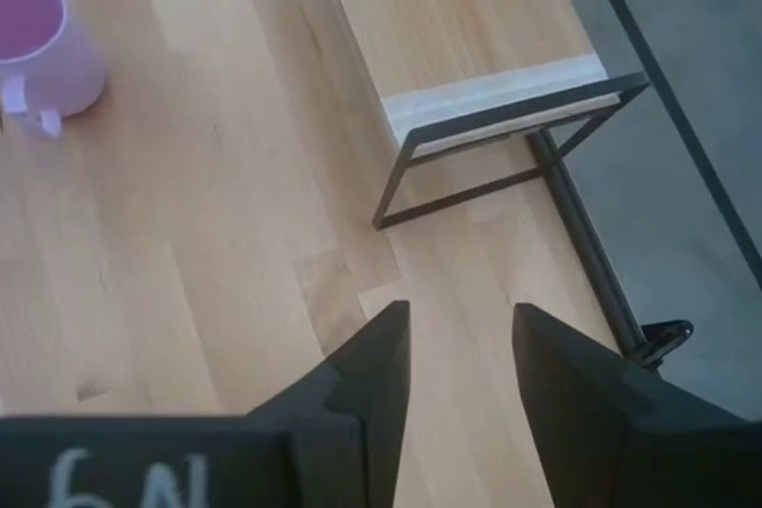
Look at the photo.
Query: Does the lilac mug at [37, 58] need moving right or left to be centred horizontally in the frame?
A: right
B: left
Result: A: right
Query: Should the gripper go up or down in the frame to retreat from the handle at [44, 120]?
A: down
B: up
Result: A: down
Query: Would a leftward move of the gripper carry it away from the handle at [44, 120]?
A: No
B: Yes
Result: A: No
